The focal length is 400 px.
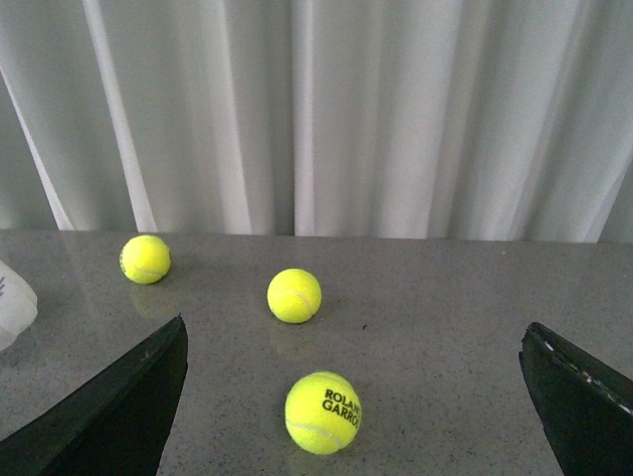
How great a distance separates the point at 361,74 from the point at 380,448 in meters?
0.491

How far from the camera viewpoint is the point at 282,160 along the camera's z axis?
0.668 meters

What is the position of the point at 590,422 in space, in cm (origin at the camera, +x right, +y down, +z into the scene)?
(5.3, 3.6, 7.7)

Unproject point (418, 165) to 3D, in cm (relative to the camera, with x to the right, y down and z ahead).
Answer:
(16.2, -11.5, 63.6)

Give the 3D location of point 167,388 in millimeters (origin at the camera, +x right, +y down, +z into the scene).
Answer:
(-33, 33, 87)

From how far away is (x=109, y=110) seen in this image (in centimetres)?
62.0

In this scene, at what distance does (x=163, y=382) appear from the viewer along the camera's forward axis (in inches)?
3.37

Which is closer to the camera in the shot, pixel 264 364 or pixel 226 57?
pixel 264 364

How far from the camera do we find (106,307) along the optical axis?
532mm

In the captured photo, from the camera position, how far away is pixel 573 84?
1.935ft

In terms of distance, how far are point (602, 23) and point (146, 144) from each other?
0.680 meters

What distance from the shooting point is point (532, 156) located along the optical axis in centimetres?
61.5

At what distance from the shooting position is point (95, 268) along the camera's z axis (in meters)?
0.613

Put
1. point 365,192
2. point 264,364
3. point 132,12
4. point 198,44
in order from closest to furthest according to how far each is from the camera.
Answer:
point 264,364, point 132,12, point 198,44, point 365,192

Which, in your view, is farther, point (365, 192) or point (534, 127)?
point (365, 192)

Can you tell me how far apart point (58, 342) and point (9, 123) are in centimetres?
38.9

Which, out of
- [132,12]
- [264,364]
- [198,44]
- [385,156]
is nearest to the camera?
[264,364]

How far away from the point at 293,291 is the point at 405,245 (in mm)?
280

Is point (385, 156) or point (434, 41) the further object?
point (385, 156)

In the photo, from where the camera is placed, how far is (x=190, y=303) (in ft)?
1.777

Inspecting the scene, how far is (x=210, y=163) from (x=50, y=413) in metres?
0.646

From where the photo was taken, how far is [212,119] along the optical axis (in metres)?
0.625

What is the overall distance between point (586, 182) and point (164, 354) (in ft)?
2.512
